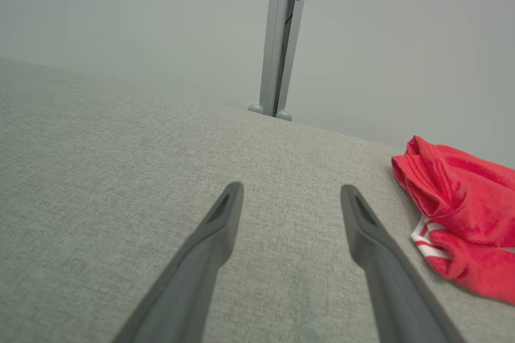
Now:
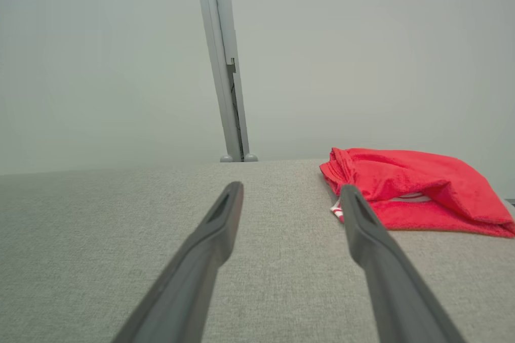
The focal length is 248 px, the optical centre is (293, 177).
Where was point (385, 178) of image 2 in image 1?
[510, 214]
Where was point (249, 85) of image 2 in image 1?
[311, 23]
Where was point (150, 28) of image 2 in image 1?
out of view
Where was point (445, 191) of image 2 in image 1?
out of view
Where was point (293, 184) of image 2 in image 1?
[351, 173]
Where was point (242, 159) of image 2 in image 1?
[274, 114]
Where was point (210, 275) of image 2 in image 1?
on the gripper
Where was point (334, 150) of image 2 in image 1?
[417, 140]
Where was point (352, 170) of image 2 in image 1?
[455, 183]
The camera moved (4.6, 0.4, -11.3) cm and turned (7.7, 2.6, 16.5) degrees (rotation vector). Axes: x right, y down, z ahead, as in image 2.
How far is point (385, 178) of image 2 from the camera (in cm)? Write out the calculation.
In image 1: (510, 214)
Lens distortion: too large to triangulate
Depth by eye ≈ 29.4 cm
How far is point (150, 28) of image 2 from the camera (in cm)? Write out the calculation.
In image 1: out of view, so can't triangulate
Depth by eye ≈ 55.7 cm
